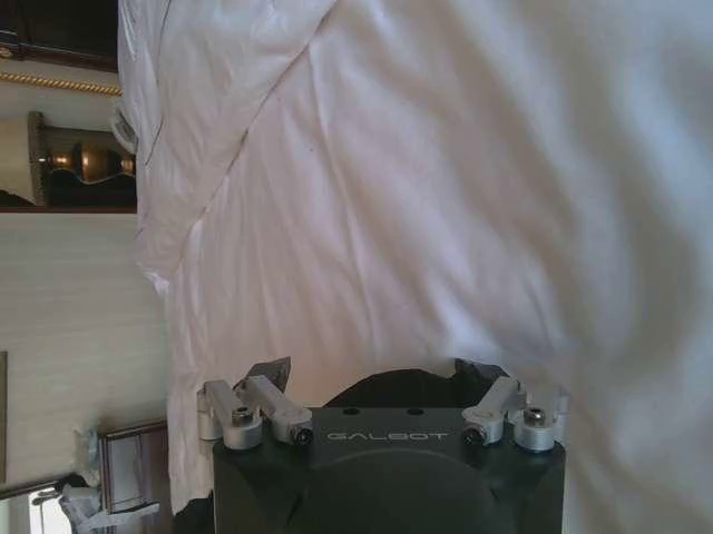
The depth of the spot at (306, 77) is 13.2 in.
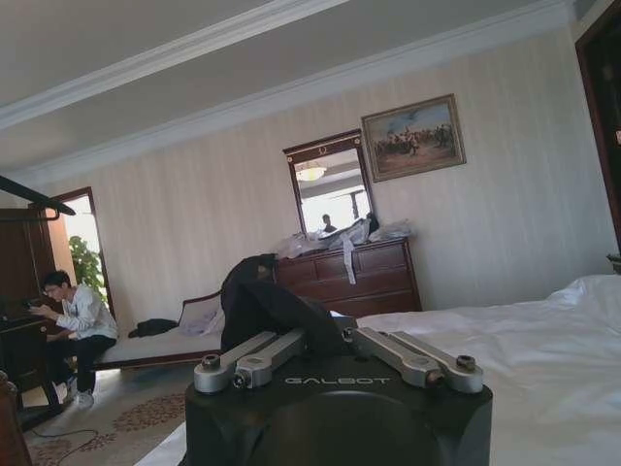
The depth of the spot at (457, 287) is 130.0 in.
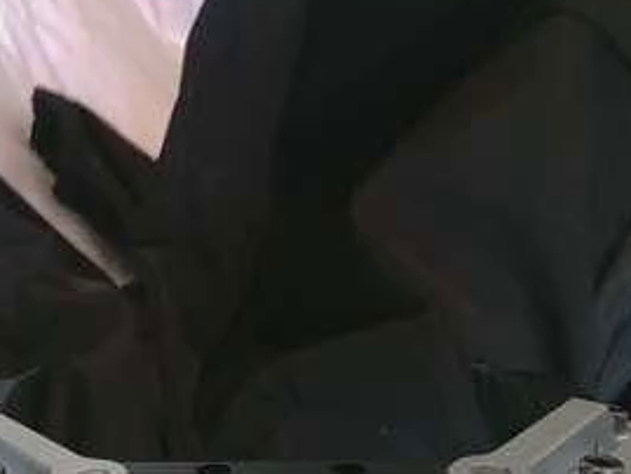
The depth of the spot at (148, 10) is 47.7 in.
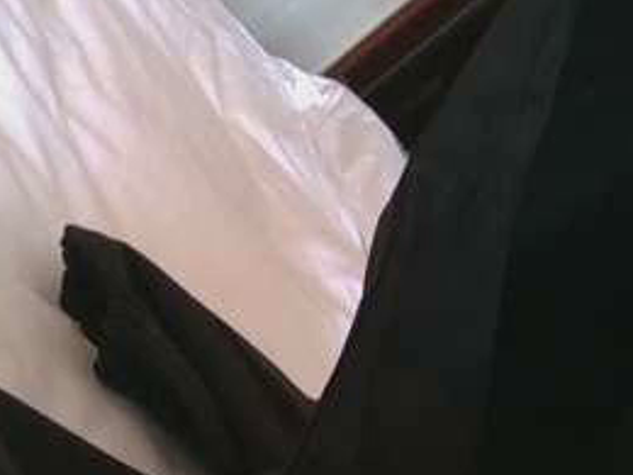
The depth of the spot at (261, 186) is 38.4 in.
